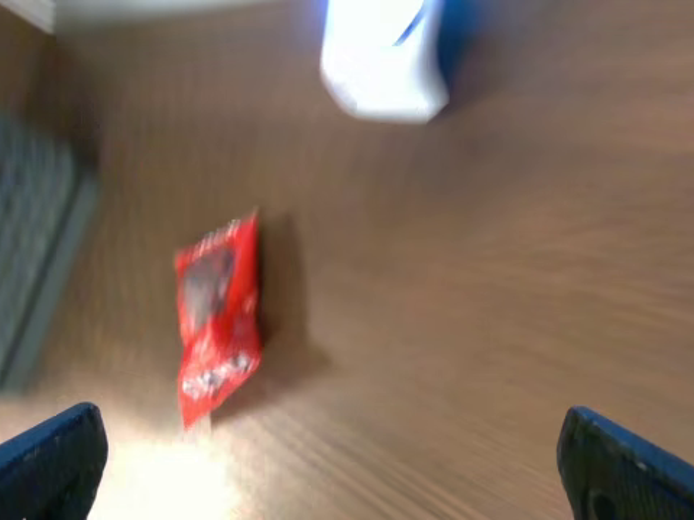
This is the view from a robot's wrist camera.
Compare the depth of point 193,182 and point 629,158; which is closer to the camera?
Comparing point 193,182 with point 629,158, the nearer to the camera is point 629,158.
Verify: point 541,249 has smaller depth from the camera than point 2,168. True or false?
True
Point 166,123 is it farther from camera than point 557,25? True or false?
True
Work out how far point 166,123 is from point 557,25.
Taking depth into account, point 166,123 and point 557,25 are 449 millimetres apart.
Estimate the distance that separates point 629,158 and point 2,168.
Taking depth into account, point 629,158 and point 2,168 are 613 millimetres apart.
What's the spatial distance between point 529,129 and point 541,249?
Measured point to point, point 529,129 and point 541,249 are 88 millimetres apart.
